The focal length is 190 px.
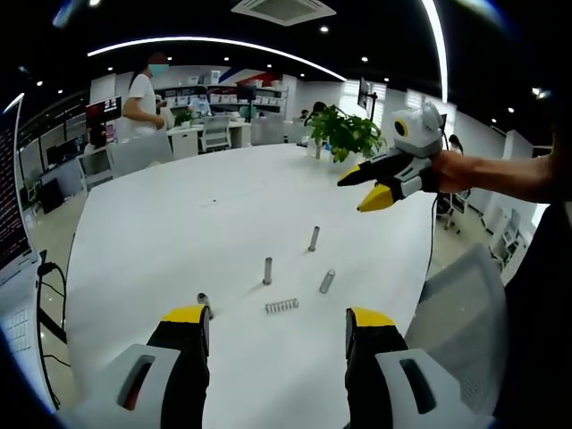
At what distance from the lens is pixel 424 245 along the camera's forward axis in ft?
1.48

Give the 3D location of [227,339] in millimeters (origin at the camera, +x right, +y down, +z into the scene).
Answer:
(-77, 166, 225)

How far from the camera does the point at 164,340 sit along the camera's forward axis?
58 mm

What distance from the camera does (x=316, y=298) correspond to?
0.30 m

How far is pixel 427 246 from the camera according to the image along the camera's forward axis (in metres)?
0.45

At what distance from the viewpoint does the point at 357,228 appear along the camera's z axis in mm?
492

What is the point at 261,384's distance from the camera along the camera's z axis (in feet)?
0.57

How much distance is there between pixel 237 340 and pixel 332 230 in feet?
1.14

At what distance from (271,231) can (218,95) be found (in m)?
5.84

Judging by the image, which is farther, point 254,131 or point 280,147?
point 254,131

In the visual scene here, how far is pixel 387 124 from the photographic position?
4407 mm

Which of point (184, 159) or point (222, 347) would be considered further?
point (184, 159)

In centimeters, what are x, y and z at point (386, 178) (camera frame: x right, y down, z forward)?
(14.4, -6.1, 22.5)

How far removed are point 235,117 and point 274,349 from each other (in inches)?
184.63

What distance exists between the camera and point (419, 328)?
25.2 centimetres

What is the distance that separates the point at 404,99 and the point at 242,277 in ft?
20.56

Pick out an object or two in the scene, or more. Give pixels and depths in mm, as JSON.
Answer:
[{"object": "spring", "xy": [281, 307], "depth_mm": 281}, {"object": "pins", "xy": [266, 270], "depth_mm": 298}]
